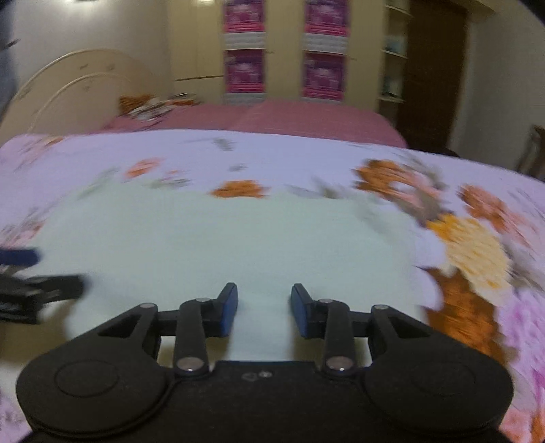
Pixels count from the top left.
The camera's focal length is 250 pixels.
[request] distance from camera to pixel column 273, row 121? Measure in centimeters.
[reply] 130.6
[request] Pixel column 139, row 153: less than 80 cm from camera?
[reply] yes
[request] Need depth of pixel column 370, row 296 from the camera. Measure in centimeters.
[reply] 15.6
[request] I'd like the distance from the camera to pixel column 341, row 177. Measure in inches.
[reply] 12.0
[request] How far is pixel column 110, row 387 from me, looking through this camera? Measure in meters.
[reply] 0.041
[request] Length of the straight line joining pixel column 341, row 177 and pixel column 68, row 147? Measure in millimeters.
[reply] 585
